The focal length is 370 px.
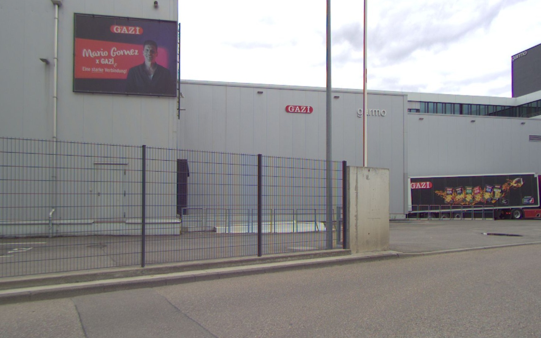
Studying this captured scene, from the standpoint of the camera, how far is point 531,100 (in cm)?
6054

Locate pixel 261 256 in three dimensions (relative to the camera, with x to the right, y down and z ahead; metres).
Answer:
(-0.21, 1.76, 7.72)

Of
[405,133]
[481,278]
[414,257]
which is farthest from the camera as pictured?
[405,133]

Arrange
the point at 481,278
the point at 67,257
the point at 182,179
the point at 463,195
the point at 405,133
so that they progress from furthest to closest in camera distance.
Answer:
the point at 405,133 > the point at 463,195 > the point at 182,179 > the point at 67,257 > the point at 481,278

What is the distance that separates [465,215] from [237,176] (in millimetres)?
18993

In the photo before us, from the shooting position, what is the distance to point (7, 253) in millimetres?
8825

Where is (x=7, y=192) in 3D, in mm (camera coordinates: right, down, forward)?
(-9955, 831, 13229)

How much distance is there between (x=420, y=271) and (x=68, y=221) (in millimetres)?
12257

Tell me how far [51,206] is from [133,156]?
3.60 metres

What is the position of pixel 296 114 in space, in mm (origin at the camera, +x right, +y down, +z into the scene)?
(1842, -3928, 28527)

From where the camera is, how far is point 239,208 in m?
27.0

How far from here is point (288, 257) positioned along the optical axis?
8.09 meters

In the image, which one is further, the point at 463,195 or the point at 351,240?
the point at 463,195

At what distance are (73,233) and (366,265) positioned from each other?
10.8 m

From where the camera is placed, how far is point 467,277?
708cm

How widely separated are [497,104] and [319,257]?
2520 inches

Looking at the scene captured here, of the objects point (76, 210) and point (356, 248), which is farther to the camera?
point (76, 210)

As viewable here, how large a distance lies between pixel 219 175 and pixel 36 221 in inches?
570

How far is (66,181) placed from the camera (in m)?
13.8

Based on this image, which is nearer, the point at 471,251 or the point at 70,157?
the point at 471,251

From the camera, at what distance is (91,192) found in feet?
45.9

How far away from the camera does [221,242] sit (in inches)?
448

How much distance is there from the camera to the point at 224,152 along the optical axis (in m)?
27.0
